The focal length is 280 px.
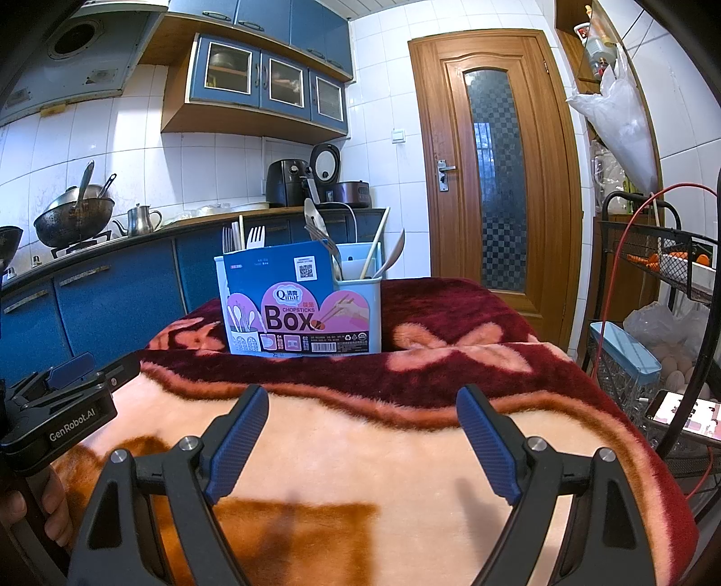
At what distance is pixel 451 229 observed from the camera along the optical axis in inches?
55.28

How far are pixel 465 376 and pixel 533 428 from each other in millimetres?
83

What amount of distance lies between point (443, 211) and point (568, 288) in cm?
80.6

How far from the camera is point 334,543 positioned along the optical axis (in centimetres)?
9.7

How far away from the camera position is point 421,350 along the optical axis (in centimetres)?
27.8

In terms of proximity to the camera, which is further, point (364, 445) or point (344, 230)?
point (344, 230)

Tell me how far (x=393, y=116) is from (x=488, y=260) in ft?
3.357

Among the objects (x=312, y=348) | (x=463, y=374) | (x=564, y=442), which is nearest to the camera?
(x=564, y=442)

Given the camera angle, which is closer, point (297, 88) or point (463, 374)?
point (463, 374)

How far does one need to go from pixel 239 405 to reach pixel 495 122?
1.610 m

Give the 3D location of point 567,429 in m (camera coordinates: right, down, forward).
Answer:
(0.144, 0.081, 0.140)

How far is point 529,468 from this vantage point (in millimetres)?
61

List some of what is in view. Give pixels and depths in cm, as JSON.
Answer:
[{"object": "pale-blue plastic utensil box", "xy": [300, 311], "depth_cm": 27.7}]

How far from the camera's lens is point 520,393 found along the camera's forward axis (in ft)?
0.622

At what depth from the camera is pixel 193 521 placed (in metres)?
0.040

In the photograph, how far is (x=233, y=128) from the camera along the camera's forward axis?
106.6cm

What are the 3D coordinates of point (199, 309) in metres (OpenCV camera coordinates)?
(-0.329, -0.006, 0.494)

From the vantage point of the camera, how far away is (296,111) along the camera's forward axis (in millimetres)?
1116
